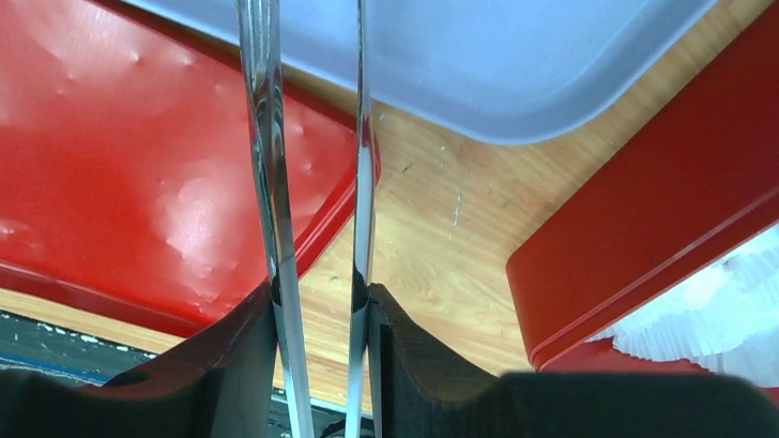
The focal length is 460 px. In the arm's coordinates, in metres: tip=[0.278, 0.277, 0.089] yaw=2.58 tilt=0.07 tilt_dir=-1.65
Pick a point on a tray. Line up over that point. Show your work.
Tray: pixel (76, 198)
Spot straight below the gripper: (332, 166)
Offset right in the image ~ -0.118 m
Offset up in the image ~ -0.021 m
Image right, in the arm's axes = (cos(yaw), sin(yaw)) = (cos(2.58), sin(2.58)) = (-0.846, 0.533)
Image up, in the arm's axes = (-sin(yaw), cos(yaw)) = (-0.533, -0.846)
Move = offset right * image right + offset up * image up = -0.118 * (-0.846, 0.533) + (-0.021) * (-0.533, -0.846) = (0.111, -0.045) m
New position = tip + move = (0.278, 0.277) + (0.111, -0.045) = (0.389, 0.232) m
Length of the move = sqrt(0.111**2 + (-0.045)**2) = 0.120 m
Lined up before moving (within 0.02 m)? 0.120 >= 0.02, so no
